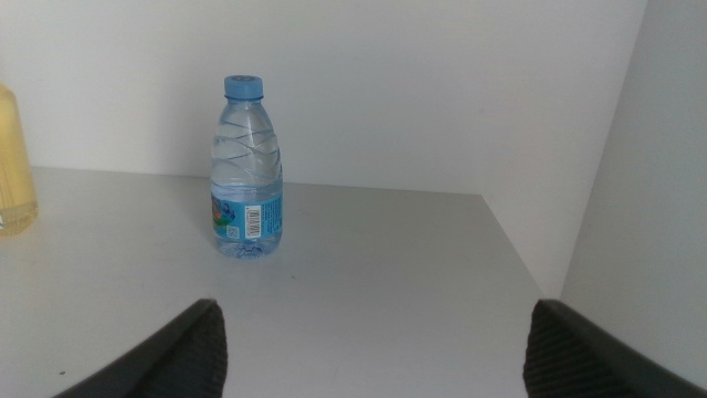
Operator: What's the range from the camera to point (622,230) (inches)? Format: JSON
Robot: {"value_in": 23.7}
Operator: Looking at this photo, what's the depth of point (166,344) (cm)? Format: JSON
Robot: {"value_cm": 9.1}
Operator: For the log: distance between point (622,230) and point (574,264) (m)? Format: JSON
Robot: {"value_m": 0.122}
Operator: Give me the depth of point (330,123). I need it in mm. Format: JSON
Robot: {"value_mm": 640}
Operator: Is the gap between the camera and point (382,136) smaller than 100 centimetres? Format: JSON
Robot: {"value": true}
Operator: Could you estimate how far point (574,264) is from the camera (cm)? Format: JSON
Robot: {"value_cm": 71.1}
